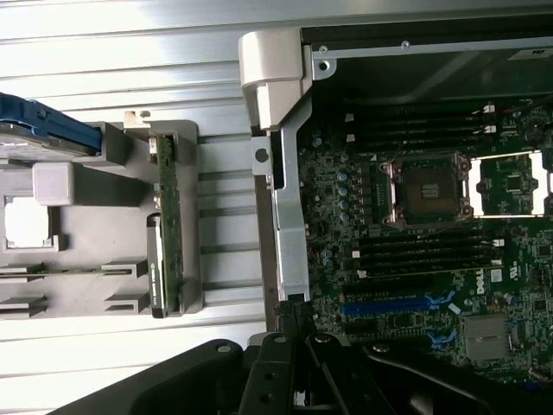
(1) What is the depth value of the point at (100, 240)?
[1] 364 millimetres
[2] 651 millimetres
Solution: [1] 364 millimetres
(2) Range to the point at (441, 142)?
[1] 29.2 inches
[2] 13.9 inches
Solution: [2] 13.9 inches
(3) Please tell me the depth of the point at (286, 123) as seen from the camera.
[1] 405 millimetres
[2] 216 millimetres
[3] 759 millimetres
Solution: [2] 216 millimetres
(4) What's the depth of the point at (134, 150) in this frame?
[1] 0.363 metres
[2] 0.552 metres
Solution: [1] 0.363 metres
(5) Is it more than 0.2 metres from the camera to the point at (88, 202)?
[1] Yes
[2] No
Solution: [1] Yes
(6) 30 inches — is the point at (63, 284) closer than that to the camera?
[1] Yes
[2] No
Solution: [1] Yes
